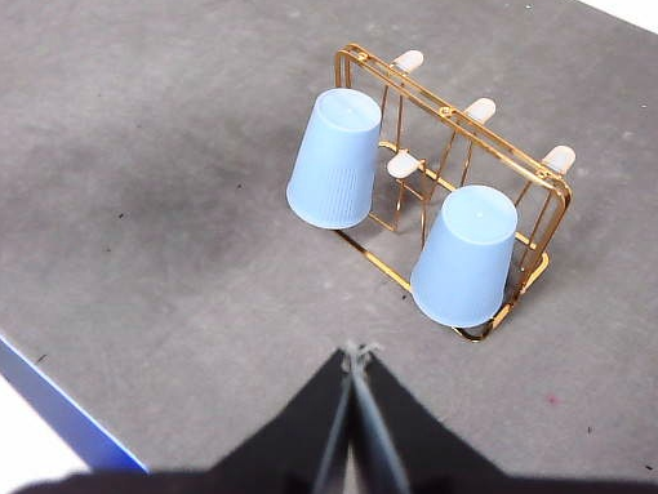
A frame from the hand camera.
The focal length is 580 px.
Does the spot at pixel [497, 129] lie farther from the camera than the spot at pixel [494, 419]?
yep
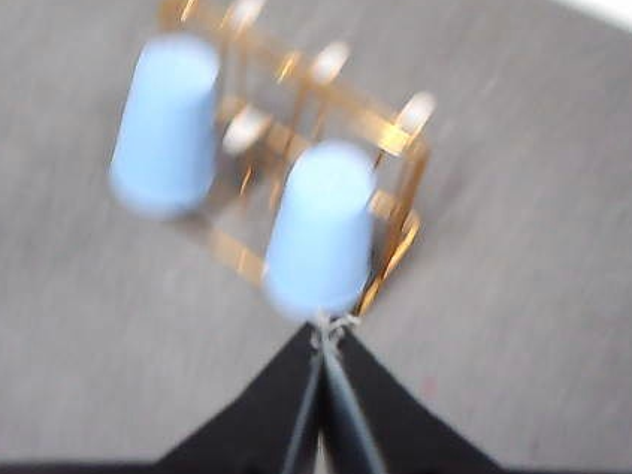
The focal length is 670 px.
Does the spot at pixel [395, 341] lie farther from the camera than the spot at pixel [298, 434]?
yep
